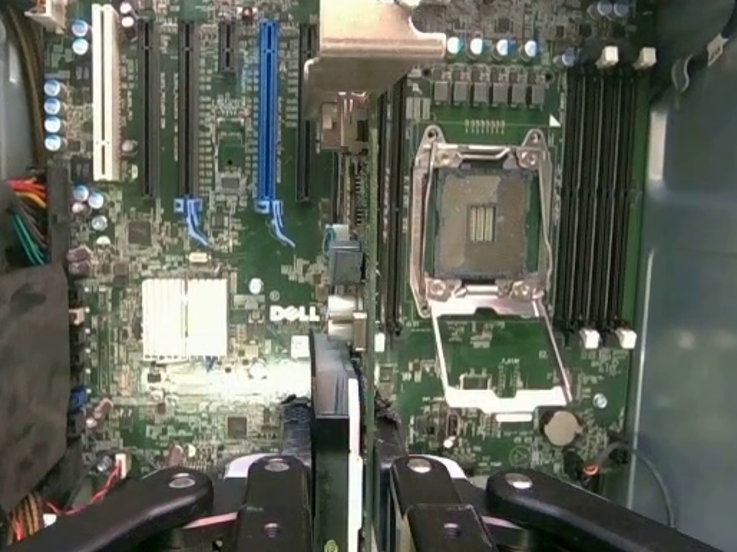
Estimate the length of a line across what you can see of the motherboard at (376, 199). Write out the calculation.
Physical size ≈ 30.3 cm
Endpoints: (73, 196), (641, 203)
Apparent size = √((641 − 73)² + (203 − 196)²) = 568 px
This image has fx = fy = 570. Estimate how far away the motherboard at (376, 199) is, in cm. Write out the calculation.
Distance from the camera = focal length × physical size / apparent size = 570 × 30.3 / 568 = 30.4 cm
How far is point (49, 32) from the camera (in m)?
0.286
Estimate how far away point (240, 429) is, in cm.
30.9
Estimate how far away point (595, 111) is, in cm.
30.0
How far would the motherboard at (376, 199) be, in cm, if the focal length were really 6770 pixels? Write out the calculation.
Distance from the camera = focal length × physical size / apparent size = 6770 × 30.3 / 568 = 361.1 cm
